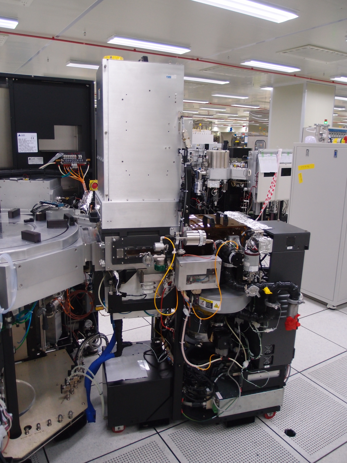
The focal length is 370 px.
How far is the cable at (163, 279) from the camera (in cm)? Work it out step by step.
Opposite edges: (165, 235), (165, 315)
Physical size: about 40.6 cm
Apparent size = 315 - 235 = 80 px
Depth = focal length * physical size / apparent size = 370 * 40.6 / 80 = 187.8 cm
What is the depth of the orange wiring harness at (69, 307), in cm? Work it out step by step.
Opposite edges: (61, 304), (93, 304)
Physical size: about 18.9 cm
Apparent size = 93 - 61 = 32 px
Depth = focal length * physical size / apparent size = 370 * 18.9 / 32 = 218.5 cm
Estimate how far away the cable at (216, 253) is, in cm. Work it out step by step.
Opposite edges: (234, 241), (201, 320)
Physical size: about 43.9 cm
Apparent size = sqrt((234 - 201)^2 + (320 - 241)^2) = 86 px
Depth = focal length * physical size / apparent size = 370 * 43.9 / 86 = 188.9 cm
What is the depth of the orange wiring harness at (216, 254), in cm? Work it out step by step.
Opposite edges: (233, 241), (201, 320)
Physical size: about 43.6 cm
Apparent size = sqrt((233 - 201)^2 + (320 - 241)^2) = 85 px
Depth = focal length * physical size / apparent size = 370 * 43.6 / 85 = 189.8 cm
